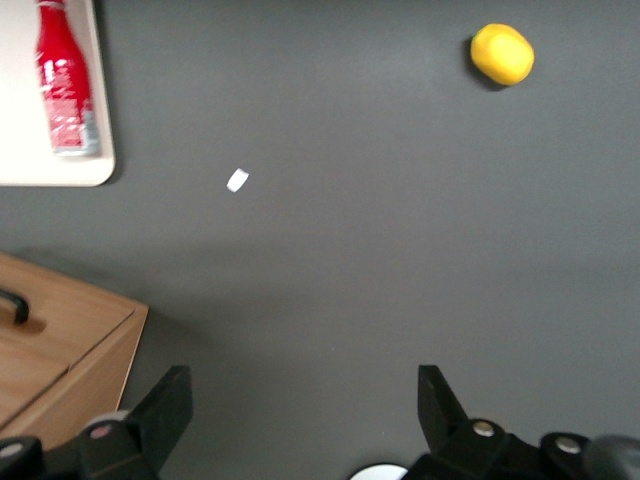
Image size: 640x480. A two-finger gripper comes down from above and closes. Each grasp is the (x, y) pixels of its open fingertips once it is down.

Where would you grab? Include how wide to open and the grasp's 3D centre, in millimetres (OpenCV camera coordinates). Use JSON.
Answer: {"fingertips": [[465, 70], [527, 34]], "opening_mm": 86, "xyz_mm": [218, -238, 485]}

